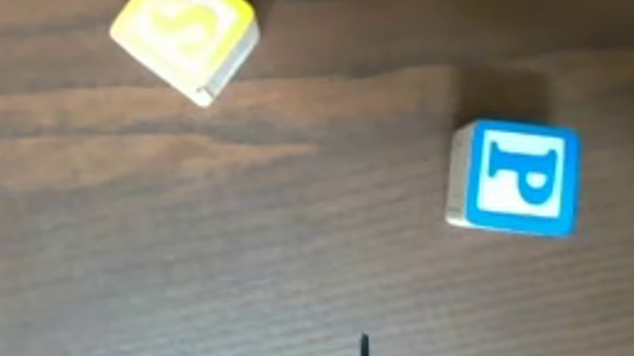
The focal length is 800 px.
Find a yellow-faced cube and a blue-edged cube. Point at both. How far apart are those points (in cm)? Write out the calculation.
Yellow-faced cube: at (187, 33), depth ≈ 21.8 cm
Blue-edged cube: at (514, 158), depth ≈ 21.7 cm
Offset in the image plane ≈ 9.5 cm
Depth offset = 21.8 - 21.7 = 0.1 cm
Straight-line distance = sqrt(offset in the image plane^2 + depth offset^2) = sqrt(9.5^2 + 0.1^2) = 9.5 cm
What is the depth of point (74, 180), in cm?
24.5
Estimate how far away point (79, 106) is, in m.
0.246
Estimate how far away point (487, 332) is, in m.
0.246
